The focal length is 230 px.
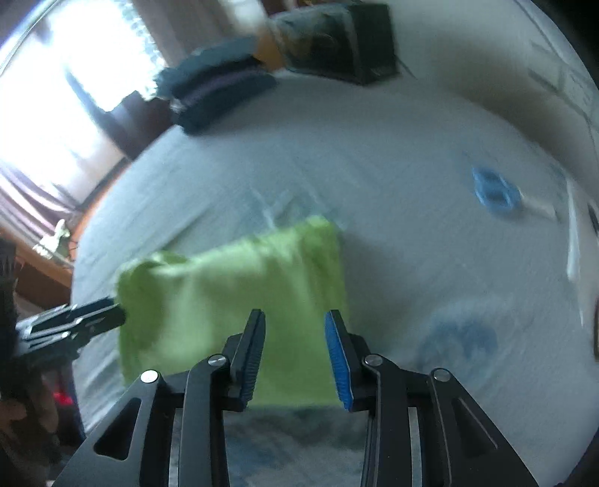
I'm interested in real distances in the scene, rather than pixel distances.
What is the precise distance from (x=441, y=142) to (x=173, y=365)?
37.9 centimetres

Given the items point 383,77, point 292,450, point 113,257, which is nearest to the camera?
point 292,450

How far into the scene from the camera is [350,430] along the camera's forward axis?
12.6cm

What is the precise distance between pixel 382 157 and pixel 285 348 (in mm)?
227

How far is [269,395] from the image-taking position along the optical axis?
5.32 inches

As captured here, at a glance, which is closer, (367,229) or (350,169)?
(367,229)

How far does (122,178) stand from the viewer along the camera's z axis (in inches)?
19.00

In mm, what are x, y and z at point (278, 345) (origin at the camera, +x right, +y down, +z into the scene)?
(-12, 61, 146)

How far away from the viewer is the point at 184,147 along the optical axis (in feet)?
1.354

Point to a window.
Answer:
(56, 93)

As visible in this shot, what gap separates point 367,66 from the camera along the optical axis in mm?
314

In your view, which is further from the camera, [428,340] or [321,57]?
[321,57]

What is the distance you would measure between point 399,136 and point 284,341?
0.277m

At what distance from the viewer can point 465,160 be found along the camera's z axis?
20.9 centimetres

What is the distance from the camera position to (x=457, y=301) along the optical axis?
0.489ft

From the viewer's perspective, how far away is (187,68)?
316 millimetres

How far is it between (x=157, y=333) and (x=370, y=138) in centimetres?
32.5

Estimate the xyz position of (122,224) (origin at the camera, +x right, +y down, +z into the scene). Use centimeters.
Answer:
(-33.1, -5.5, 34.7)
